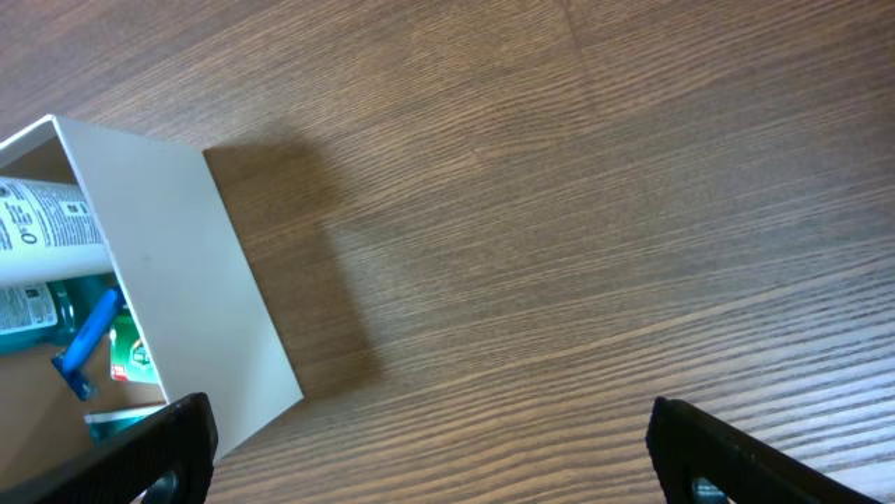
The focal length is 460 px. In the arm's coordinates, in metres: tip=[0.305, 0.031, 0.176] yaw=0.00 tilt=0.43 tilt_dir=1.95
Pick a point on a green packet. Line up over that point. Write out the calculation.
Green packet: pixel (129, 359)
Where the gripper would land: (495, 296)
Offset right in the picture ≈ -0.238 m
Offset up in the picture ≈ -0.046 m
Picture right, in the arm's axes = (cos(yaw), sin(yaw)) = (cos(0.00), sin(0.00)) = (1.000, 0.000)
Picture up, in the arm's axes = (-sin(yaw), cos(yaw)) = (0.000, 1.000)
Move = offset right * picture right + offset up * picture up = -0.238 * (1.000, 0.000) + (-0.046) * (0.000, 1.000) = (-0.238, -0.046) m
Target = tip + move = (0.305, 0.031) + (-0.238, -0.046) = (0.067, -0.015) m
Length of the move = sqrt((-0.238)^2 + (-0.046)^2) = 0.242 m
Lined up before moving (within 0.02 m)? 0.242 >= 0.02, so no
